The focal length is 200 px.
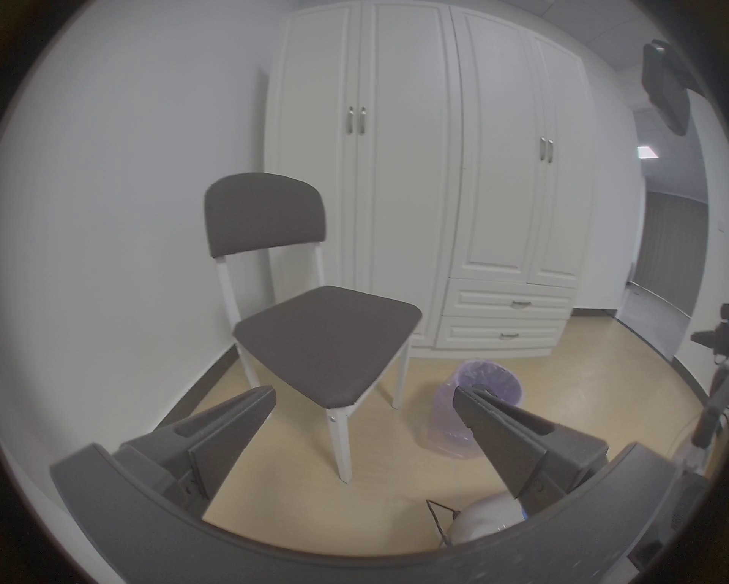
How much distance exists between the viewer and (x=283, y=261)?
2.723ft

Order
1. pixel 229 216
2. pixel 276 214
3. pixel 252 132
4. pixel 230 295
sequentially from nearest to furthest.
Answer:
pixel 229 216, pixel 230 295, pixel 276 214, pixel 252 132

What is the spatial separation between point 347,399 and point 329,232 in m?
0.650

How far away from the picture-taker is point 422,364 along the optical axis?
3.071ft

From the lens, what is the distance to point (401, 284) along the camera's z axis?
82.0 cm

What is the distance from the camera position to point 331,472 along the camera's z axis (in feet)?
1.511

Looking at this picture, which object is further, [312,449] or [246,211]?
[312,449]

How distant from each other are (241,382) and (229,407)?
926mm

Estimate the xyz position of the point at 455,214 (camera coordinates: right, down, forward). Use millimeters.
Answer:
(353, -300, 685)

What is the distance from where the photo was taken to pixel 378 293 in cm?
84.9

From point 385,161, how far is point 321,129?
281mm

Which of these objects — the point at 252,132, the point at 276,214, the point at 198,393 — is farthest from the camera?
the point at 252,132

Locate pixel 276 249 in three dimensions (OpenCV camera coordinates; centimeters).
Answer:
(-38.1, -18.7, 81.1)

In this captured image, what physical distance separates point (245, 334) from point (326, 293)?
0.293 meters

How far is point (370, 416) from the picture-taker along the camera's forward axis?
2.190 ft

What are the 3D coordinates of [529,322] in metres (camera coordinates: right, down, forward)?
(0.850, 0.151, 0.817)

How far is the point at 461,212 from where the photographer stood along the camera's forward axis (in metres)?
0.679

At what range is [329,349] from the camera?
0.365 metres

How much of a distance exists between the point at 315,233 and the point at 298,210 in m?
0.097

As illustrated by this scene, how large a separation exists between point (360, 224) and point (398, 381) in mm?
596

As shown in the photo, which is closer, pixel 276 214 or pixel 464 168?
pixel 276 214

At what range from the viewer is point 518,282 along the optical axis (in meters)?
0.751
